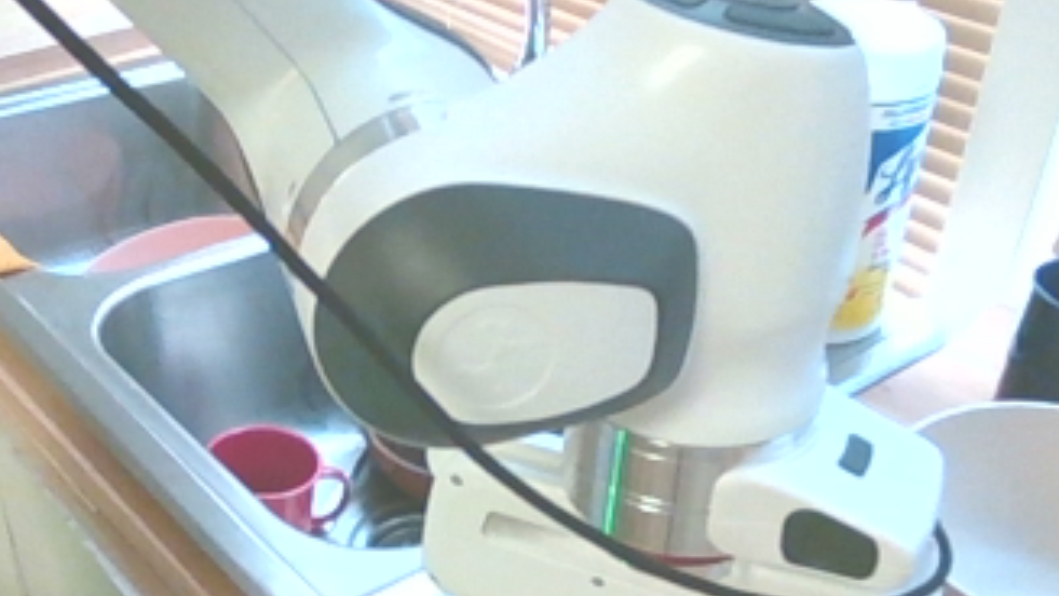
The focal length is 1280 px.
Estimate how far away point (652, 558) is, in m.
0.450
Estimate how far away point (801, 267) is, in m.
0.372
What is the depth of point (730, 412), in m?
0.399
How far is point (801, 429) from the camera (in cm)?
41.3
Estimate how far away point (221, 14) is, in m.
0.406
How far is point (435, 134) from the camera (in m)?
0.356
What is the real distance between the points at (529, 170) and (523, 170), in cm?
0.2
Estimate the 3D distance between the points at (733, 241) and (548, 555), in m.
0.168
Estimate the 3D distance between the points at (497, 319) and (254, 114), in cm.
13.9
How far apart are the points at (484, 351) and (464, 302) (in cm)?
1.7
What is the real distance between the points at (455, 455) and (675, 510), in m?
0.101
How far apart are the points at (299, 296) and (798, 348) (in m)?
0.154
